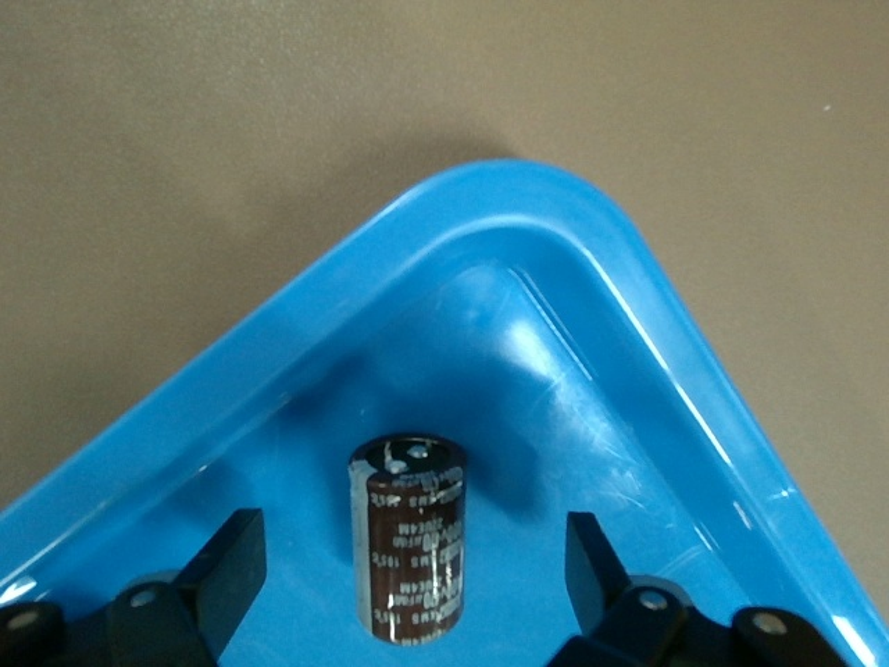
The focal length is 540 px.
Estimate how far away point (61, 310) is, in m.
0.138
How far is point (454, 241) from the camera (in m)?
0.116
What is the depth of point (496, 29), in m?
0.134
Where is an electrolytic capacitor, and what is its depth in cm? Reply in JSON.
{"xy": [406, 534], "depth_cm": 12.8}
